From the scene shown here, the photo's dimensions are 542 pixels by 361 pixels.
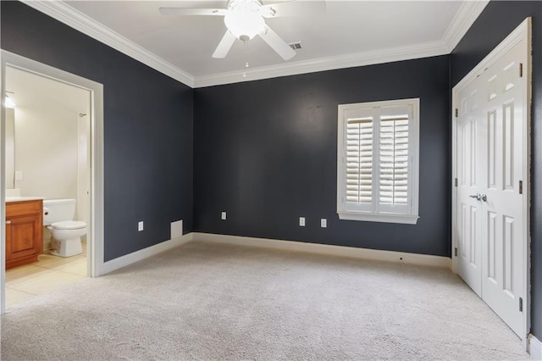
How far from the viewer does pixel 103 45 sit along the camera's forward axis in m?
2.98

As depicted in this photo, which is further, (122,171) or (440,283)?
(122,171)

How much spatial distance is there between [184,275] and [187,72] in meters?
3.09

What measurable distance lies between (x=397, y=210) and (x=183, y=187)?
3.25m

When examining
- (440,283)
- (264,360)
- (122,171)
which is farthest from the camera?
(122,171)

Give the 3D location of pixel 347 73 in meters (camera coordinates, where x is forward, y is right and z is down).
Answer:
(3.67, 1.07, -1.49)

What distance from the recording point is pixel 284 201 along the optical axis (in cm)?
405

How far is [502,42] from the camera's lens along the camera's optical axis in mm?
1995

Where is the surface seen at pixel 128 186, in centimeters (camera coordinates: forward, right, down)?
(335, -181, 8)

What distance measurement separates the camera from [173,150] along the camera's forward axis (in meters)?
4.14

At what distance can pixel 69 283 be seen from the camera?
2770mm

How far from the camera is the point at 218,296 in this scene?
2.47 meters

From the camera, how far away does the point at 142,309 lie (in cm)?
221

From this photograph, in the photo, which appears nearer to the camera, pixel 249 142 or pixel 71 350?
pixel 71 350

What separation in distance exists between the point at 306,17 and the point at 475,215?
255cm

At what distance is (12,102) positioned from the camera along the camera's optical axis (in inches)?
150

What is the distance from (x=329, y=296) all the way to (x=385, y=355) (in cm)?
84

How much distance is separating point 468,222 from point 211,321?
8.72 feet

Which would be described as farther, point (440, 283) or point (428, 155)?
point (428, 155)

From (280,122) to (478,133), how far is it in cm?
243

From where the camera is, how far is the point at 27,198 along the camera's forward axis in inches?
135

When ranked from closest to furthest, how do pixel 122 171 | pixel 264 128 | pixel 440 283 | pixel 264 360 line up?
pixel 264 360 → pixel 440 283 → pixel 122 171 → pixel 264 128

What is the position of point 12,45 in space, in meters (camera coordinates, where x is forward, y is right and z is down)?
(2.21, -2.16, -1.13)
